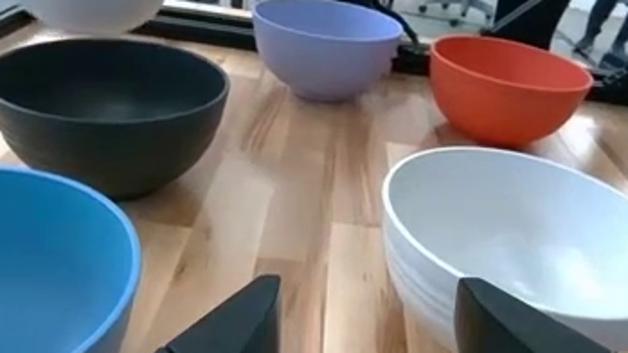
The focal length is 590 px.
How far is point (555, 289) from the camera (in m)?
0.33
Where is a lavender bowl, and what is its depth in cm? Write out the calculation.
Location: (328, 40)
Endpoints: (258, 50), (394, 50)
Apparent size = 394 - 258 = 136 px
Actual size ≈ 12.7 cm
Depth = focal length * actual size / apparent size = 590 * 12.7 / 136 = 55.1 cm
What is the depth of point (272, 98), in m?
0.57
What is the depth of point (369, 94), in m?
0.61
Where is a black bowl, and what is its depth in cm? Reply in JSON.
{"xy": [108, 107], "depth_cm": 42.4}
